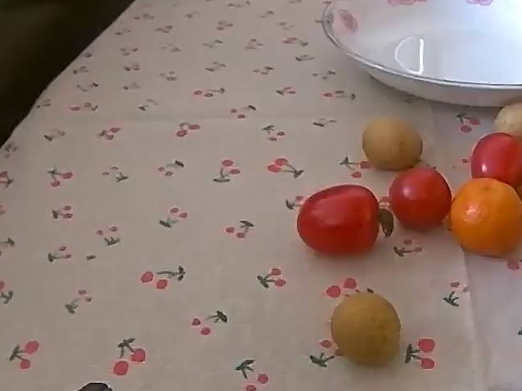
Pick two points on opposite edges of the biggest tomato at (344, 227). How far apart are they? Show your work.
Physical size ≈ 3.0 cm
Edge pixels: (344, 185), (344, 253)
Apparent size = 253 − 185 = 68 px
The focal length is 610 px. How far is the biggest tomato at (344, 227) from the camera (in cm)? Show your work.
Distance = focal length × physical size / apparent size = 610 × 3.0 / 68 = 26.9 cm
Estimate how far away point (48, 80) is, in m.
0.440
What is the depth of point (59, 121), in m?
0.359
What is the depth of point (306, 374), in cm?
23.0
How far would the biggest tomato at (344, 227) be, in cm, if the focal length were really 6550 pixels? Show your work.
Distance = focal length × physical size / apparent size = 6550 × 3.0 / 68 = 289.0 cm
